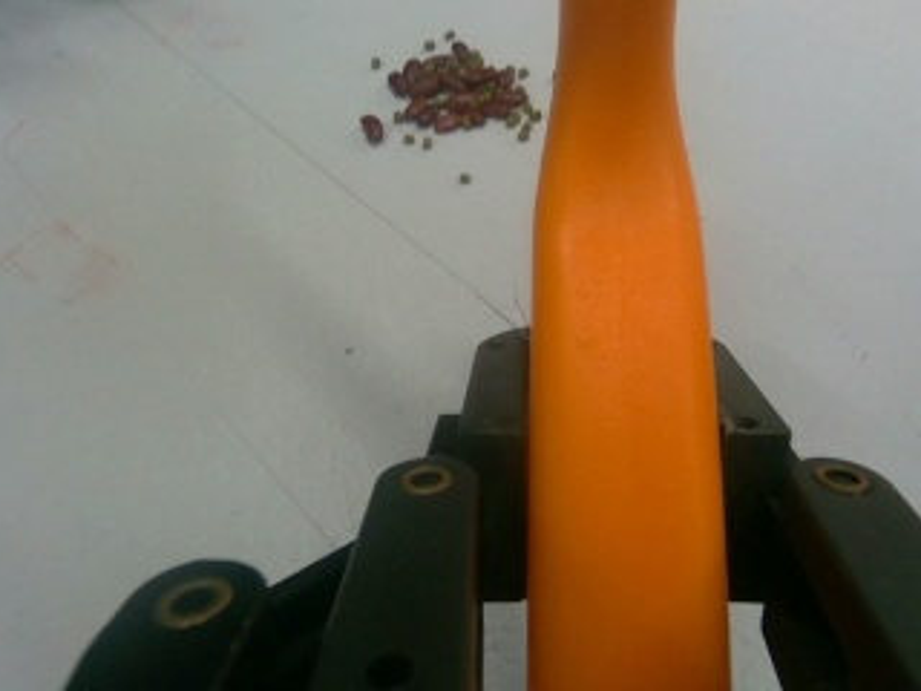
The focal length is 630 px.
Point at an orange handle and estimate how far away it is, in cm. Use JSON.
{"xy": [628, 562], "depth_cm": 6.9}
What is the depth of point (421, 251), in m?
0.242
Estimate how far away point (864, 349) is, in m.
0.214
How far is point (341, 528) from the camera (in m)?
0.189
